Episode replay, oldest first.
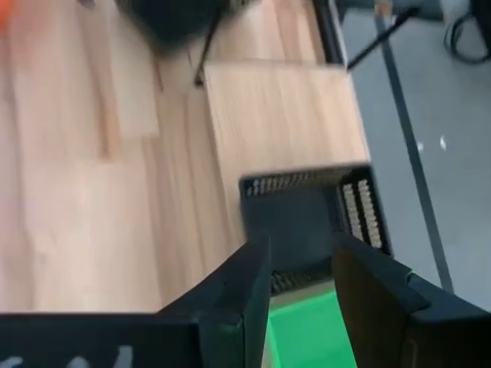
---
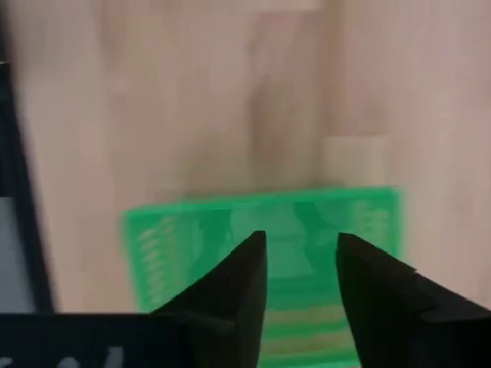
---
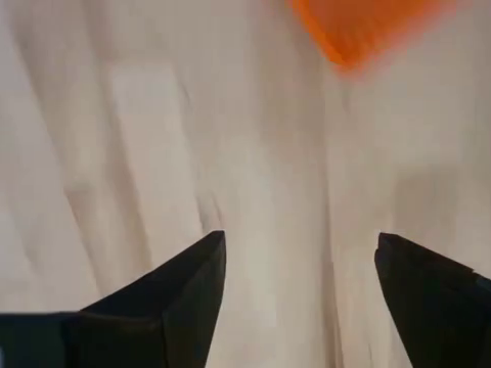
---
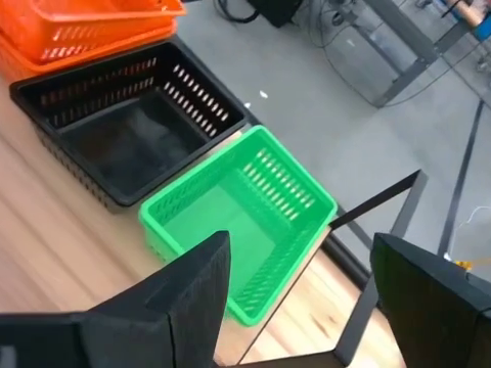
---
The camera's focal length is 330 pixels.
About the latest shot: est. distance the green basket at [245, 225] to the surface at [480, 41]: 498.5 centimetres
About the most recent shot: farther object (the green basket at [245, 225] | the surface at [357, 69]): the surface at [357, 69]
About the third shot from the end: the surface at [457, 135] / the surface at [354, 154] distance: 7.2 centimetres
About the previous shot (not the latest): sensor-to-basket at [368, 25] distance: 19.5 centimetres
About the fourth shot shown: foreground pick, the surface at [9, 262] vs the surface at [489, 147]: the surface at [9, 262]
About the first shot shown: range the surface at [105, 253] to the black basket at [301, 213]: 21.4 centimetres
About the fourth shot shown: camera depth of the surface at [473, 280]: 6.7 centimetres
